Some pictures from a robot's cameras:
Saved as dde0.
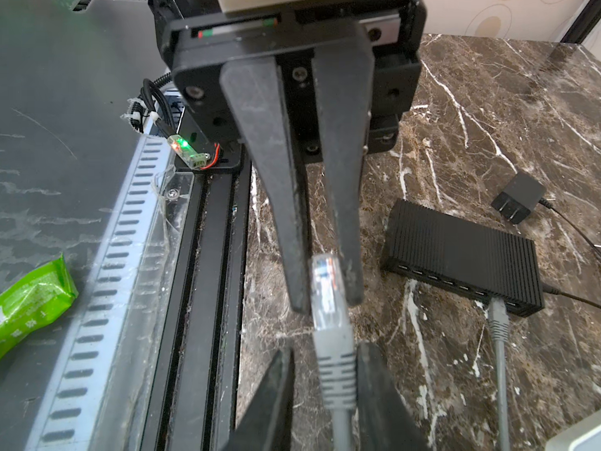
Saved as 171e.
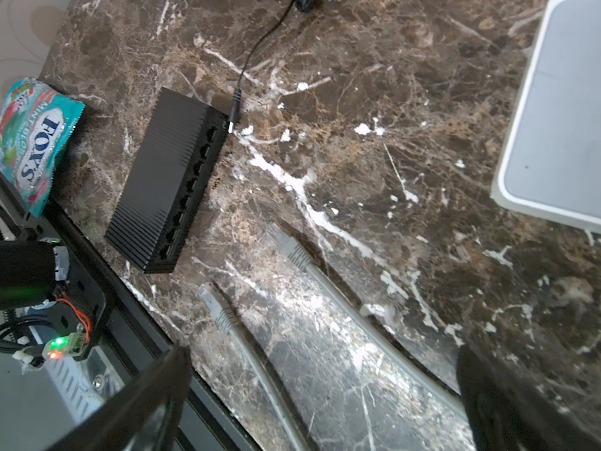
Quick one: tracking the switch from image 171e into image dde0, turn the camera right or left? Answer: Right
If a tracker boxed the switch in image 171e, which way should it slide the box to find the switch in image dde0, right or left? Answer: Right
